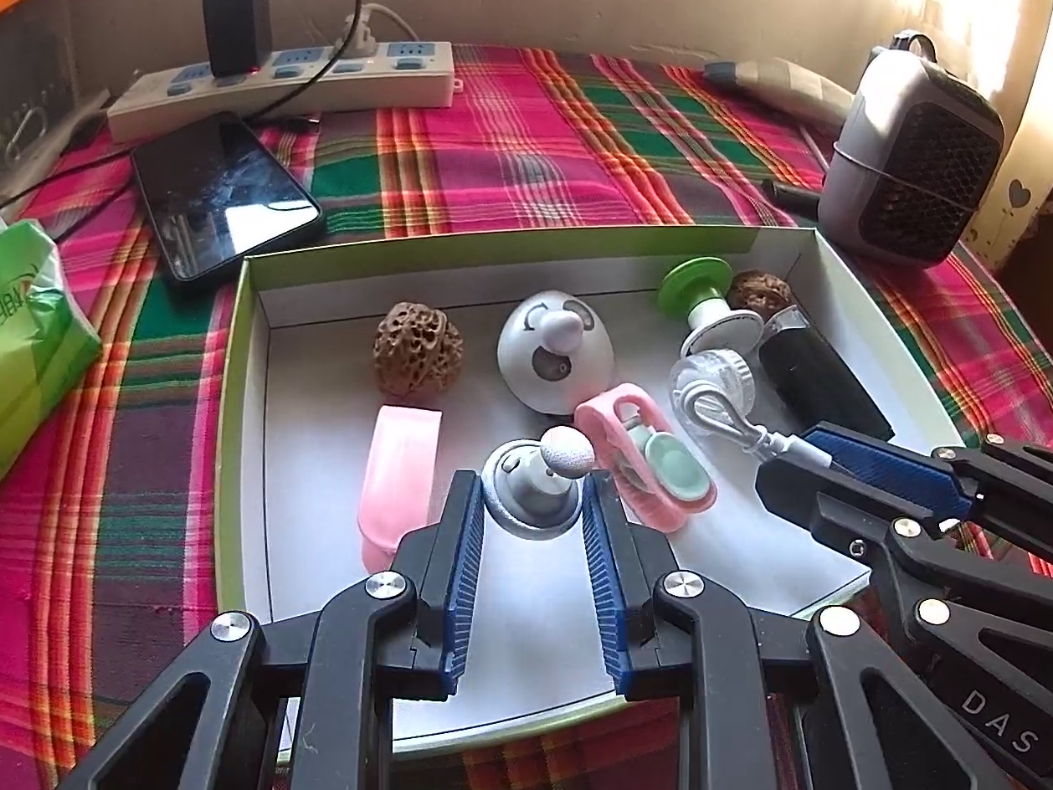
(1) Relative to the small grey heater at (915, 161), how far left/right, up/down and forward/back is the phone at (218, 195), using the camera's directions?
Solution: Left: 36.5 cm, down: 2.9 cm and back: 0.4 cm.
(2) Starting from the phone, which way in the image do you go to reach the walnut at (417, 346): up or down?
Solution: Down.
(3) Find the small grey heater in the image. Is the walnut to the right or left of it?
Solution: Left.
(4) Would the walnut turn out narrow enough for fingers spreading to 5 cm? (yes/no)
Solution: Yes.
